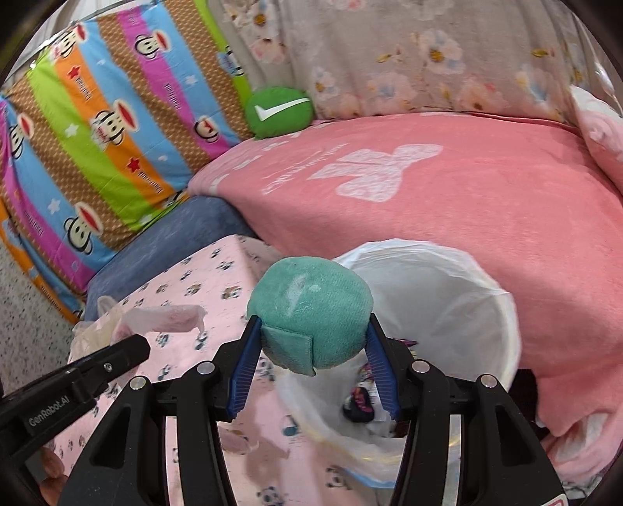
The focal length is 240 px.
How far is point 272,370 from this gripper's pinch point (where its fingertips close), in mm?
144

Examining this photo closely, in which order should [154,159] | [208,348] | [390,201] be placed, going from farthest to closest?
[154,159], [390,201], [208,348]

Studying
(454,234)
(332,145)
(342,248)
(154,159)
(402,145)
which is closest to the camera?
(454,234)

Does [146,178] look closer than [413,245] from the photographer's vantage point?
No

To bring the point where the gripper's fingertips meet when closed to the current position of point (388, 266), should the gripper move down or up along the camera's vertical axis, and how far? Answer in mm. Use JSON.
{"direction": "up", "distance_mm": 30}

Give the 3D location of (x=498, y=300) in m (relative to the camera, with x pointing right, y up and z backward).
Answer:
(0.189, -0.039, -0.191)

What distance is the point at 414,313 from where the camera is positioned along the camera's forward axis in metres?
0.337

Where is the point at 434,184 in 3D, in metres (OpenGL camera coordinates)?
(0.194, 0.124, -0.339)

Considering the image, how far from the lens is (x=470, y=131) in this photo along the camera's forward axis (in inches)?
18.10

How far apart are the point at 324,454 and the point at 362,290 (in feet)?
0.505

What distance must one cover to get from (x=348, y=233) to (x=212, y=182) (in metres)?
0.686

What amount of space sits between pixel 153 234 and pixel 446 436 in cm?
106.5

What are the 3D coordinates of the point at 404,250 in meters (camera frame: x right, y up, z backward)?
(0.111, 0.013, -0.278)

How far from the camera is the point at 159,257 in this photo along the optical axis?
668 millimetres

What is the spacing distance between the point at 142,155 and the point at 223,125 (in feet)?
1.438

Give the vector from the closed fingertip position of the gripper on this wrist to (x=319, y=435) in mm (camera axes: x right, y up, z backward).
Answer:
(4, -106, -32)

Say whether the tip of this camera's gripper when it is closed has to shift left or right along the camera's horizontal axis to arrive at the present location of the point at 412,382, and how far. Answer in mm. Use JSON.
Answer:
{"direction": "right", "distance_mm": 33}

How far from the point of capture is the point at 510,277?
7.77 inches

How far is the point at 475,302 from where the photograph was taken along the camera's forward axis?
9.11 inches

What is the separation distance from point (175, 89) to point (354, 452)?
1286mm

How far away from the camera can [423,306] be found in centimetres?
31.5

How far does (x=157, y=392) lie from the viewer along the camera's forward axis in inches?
2.55

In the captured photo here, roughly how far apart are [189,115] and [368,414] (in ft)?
4.111

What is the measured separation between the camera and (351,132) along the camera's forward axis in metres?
0.711

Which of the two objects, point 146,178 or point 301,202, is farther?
point 146,178

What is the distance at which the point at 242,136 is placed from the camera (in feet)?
3.662
